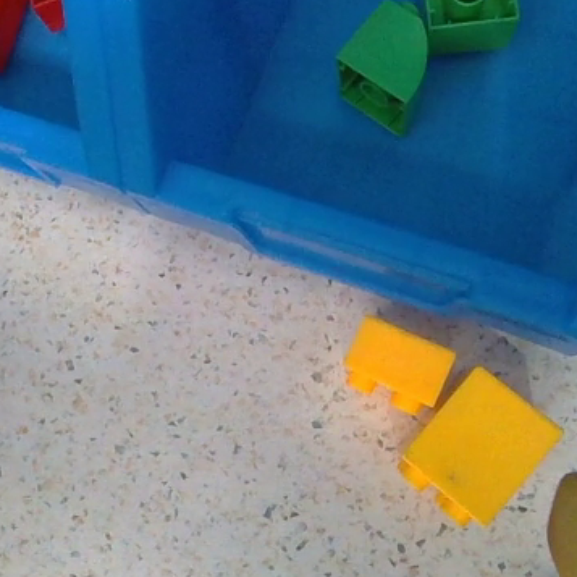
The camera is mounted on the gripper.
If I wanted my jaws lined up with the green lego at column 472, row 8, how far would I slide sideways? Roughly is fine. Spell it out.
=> nine centimetres right
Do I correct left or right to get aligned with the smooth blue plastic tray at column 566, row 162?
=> right
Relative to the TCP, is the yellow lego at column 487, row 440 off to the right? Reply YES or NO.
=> YES
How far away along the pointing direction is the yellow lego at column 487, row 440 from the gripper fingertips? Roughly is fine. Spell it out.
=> eight centimetres
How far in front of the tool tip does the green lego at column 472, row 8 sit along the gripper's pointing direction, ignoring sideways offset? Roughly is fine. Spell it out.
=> eighteen centimetres
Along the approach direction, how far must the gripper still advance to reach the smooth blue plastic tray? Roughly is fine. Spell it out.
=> sixteen centimetres
